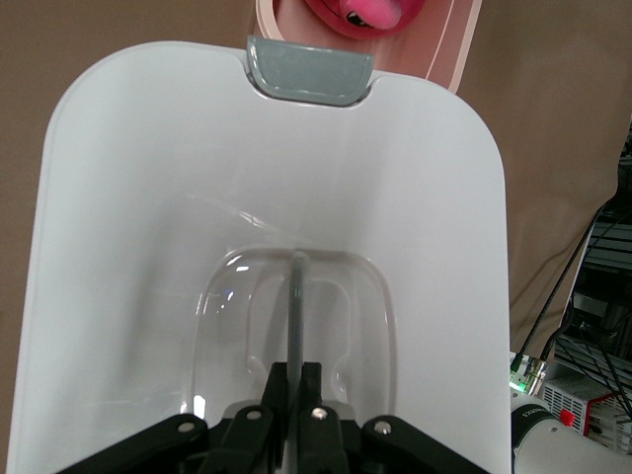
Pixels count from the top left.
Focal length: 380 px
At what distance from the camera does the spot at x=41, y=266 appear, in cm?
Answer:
15.7cm
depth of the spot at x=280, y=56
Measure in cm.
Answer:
17.7cm
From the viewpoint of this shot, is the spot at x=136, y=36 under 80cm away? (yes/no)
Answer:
yes
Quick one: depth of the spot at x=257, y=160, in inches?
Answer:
7.5in
